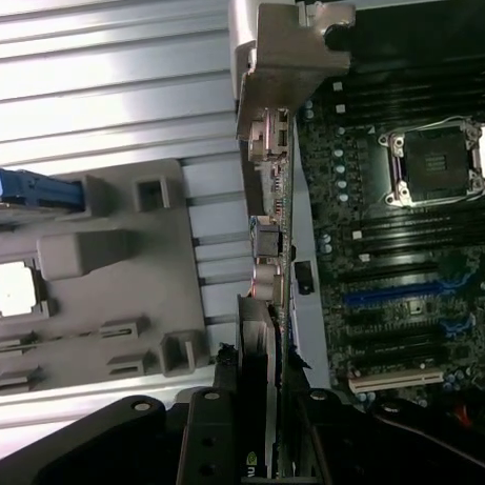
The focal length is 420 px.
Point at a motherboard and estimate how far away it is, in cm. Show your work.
Pixel: (440, 177)
Endpoints: (434, 69), (461, 390)
Apparent span = sqrt((461 - 434)**2 + (390 - 69)**2) = 322 px
Physical span ~ 30.3 cm
Depth = focal length * physical span / apparent span = 420 * 30.3 / 322 = 39.5 cm
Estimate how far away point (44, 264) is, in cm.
26.4
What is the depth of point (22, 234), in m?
0.40
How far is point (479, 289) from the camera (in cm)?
39.1
